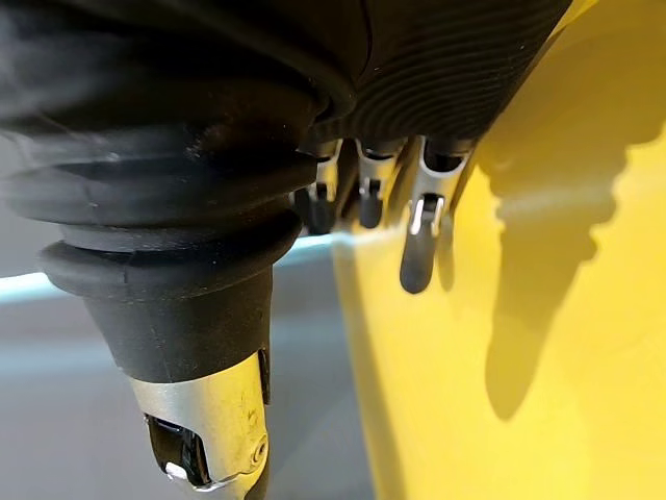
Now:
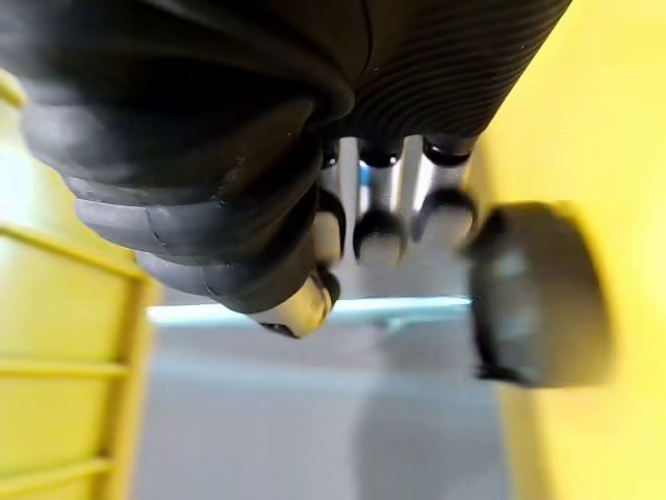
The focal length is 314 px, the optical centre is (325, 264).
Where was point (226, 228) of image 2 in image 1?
on the gripper
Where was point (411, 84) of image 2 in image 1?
on the gripper
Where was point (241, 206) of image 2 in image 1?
on the gripper
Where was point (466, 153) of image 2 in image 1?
on the gripper
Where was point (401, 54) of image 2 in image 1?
on the gripper
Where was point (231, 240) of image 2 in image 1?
on the gripper
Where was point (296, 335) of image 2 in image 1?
on the gripper
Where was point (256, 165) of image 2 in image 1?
on the gripper
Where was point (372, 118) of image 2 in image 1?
on the gripper
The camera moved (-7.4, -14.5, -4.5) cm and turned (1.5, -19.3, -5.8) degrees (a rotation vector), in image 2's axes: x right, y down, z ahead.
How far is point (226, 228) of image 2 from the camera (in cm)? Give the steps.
Same point in image 1: it moves with the camera, so can't triangulate
Depth: about 6.5 cm
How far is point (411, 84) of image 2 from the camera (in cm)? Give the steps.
Same point in image 1: it moves with the camera, so can't triangulate
Depth: about 7.5 cm
